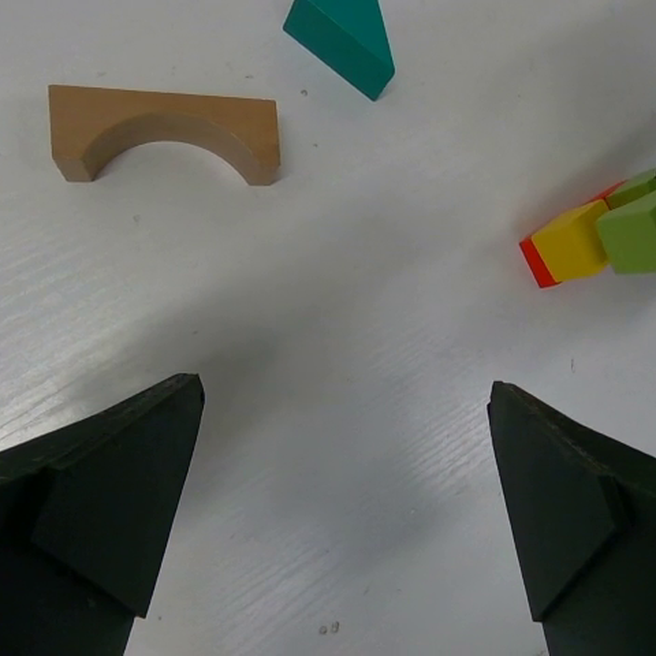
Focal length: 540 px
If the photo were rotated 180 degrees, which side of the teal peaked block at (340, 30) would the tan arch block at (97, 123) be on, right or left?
Right
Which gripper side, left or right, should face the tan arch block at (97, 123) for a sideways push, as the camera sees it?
Left
